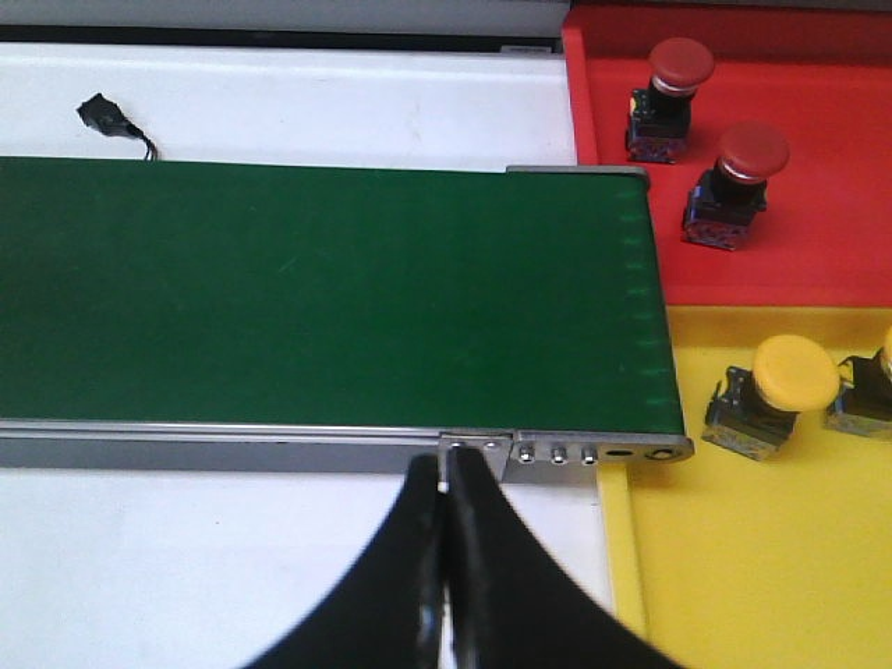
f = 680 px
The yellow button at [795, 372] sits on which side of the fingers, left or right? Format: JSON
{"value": "right"}
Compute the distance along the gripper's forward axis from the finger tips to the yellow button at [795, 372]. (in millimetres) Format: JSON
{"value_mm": 174}
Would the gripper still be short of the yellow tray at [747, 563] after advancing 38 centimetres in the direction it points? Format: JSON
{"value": false}
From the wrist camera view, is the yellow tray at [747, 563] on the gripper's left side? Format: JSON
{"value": false}
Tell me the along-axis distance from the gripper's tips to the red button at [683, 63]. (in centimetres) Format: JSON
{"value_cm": 32.7}
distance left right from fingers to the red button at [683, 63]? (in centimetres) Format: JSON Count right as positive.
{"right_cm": 14.0}
